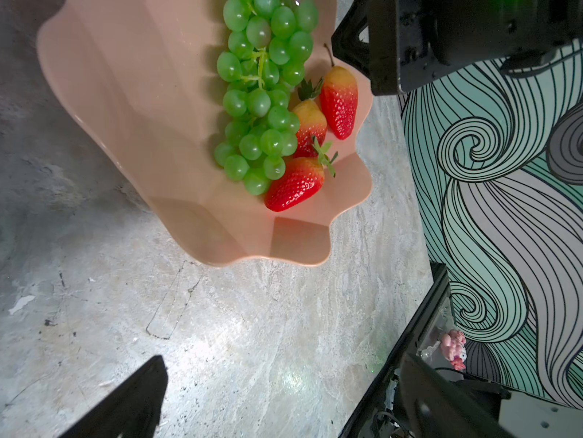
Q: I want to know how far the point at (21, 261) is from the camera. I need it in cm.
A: 13
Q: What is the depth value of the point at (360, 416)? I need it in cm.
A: 32
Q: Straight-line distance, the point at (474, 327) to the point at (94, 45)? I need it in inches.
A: 30
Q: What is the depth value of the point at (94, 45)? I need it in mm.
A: 121
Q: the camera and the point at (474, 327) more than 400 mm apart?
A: Yep
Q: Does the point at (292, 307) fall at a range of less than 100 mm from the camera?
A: Nope
